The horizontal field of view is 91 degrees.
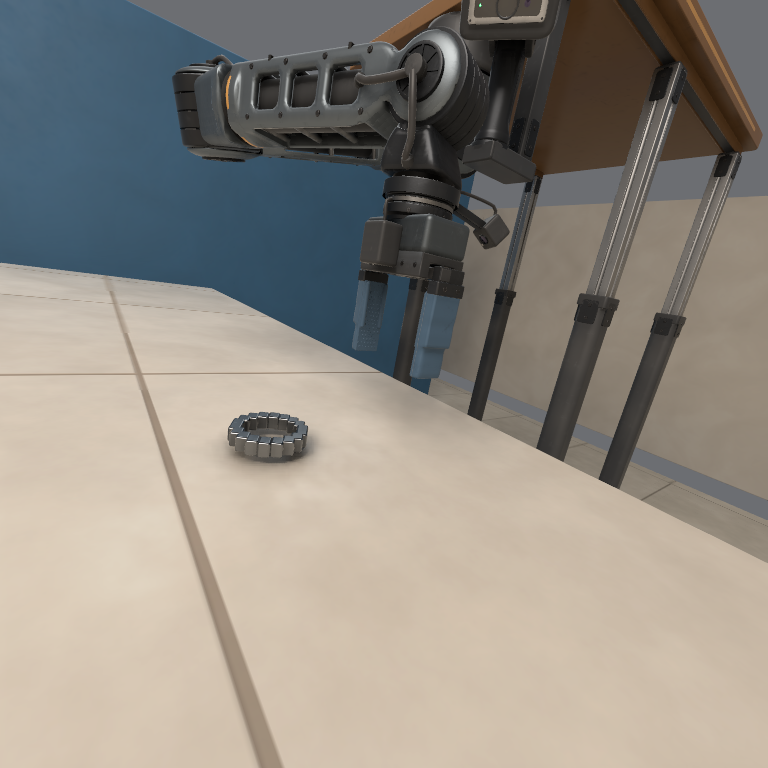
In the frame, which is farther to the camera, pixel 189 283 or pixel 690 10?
pixel 189 283

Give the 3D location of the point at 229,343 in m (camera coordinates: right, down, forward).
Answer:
(-0.302, -0.079, 0.738)

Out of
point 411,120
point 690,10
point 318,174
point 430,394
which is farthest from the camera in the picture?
point 430,394

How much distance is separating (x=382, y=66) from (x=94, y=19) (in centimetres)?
188.5

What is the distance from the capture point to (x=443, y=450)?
42.0 cm

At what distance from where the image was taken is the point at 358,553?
0.241 metres

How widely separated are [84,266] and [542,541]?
201.8 centimetres

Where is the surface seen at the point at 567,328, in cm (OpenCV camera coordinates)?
(170.4, -51.5, 350.4)

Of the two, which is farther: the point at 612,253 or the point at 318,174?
the point at 318,174

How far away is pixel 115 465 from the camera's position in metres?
0.287

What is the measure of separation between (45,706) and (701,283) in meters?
3.641

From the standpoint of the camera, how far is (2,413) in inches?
13.08

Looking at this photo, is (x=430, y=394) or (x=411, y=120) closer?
(x=411, y=120)

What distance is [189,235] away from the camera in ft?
5.886

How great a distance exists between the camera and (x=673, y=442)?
2.882m

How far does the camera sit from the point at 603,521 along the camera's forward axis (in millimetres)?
332

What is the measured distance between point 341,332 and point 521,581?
2.288 metres

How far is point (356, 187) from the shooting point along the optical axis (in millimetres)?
2206

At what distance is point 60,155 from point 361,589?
6.647 feet

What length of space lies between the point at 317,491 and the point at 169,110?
200.7 cm

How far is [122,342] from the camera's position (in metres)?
0.615

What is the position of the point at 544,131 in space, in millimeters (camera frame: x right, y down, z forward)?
(409, -643, 962)

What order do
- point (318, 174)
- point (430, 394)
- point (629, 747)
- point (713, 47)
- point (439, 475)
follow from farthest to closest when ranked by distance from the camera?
point (430, 394), point (318, 174), point (713, 47), point (439, 475), point (629, 747)
